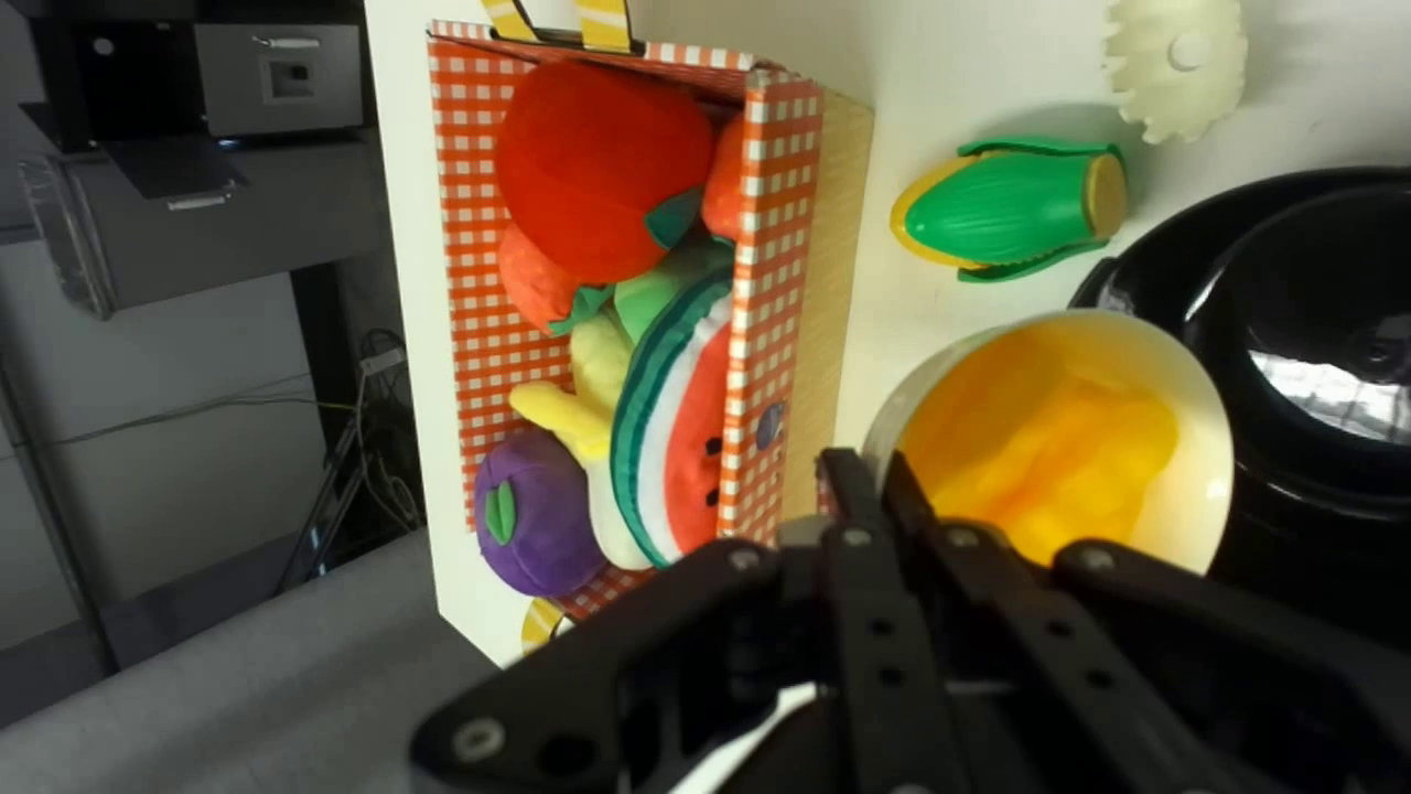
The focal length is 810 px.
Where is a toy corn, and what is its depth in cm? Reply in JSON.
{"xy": [1003, 208], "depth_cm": 25.9}
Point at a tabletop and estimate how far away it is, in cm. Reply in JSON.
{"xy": [969, 77], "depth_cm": 29.0}
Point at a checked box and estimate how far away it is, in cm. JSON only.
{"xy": [776, 288], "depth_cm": 28.5}
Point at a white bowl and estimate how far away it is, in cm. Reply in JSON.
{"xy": [1201, 484], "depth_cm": 18.6}
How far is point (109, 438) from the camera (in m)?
2.513
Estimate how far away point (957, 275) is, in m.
0.299
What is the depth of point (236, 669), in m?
1.509
